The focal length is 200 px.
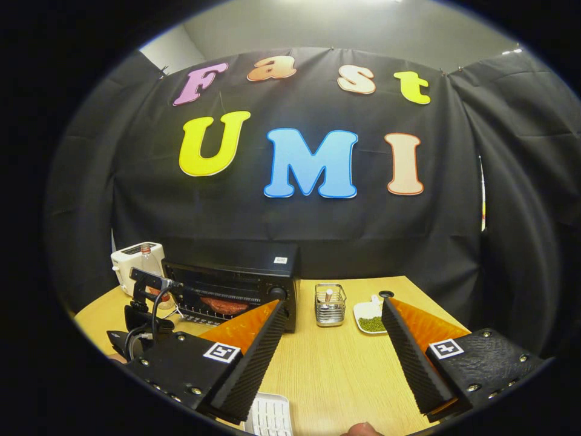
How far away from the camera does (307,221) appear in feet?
2.242

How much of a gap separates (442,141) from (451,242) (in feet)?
1.661

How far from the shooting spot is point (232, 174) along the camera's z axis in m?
0.699

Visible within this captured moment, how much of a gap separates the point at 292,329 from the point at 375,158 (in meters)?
0.685

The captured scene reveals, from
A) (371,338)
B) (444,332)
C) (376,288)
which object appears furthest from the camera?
(376,288)

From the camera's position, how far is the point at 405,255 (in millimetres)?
645

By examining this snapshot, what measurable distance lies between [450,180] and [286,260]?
2.406ft

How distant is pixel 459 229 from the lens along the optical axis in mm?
573

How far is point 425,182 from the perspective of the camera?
0.618 m

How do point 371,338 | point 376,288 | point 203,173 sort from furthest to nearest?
1. point 203,173
2. point 376,288
3. point 371,338

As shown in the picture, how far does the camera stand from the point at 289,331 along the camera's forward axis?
1.283ft

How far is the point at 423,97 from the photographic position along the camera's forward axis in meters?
0.586

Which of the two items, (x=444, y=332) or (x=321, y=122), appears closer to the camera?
(x=444, y=332)

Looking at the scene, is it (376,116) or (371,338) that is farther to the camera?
(376,116)

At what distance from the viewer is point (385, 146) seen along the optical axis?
2.076 ft

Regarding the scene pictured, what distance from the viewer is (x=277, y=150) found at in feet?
2.217

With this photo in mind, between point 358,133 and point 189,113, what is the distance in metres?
0.787

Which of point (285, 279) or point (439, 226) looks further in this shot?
point (439, 226)

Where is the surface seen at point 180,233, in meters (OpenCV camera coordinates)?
(-0.486, 0.070, 0.744)

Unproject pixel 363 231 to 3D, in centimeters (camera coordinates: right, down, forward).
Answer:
(26.2, 5.6, 66.3)

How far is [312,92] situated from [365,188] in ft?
1.690

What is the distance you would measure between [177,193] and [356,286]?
82.5cm

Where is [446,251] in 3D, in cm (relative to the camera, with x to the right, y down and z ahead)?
(63.2, 15.5, 59.5)
